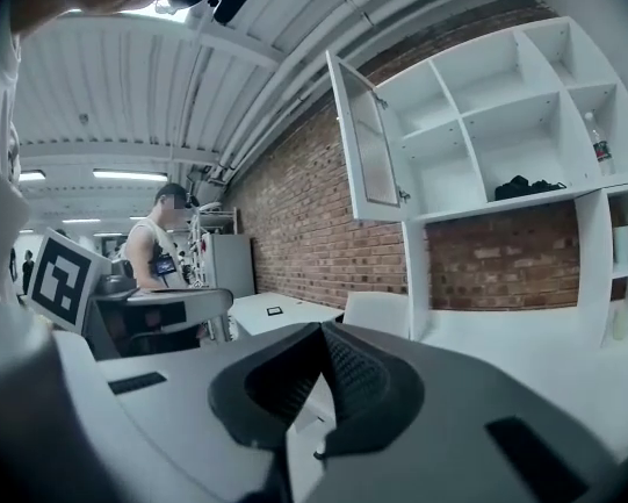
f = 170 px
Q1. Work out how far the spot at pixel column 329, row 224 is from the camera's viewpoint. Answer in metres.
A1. 1.303

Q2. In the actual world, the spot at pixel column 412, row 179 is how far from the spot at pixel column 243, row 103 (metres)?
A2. 2.035

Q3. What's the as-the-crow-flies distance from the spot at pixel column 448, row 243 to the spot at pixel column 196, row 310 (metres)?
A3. 0.963

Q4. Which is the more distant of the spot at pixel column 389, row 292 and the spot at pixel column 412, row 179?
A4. spot at pixel column 389, row 292

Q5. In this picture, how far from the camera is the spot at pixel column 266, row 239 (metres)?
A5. 2.058

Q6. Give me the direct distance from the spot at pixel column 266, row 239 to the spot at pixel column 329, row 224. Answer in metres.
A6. 1.022

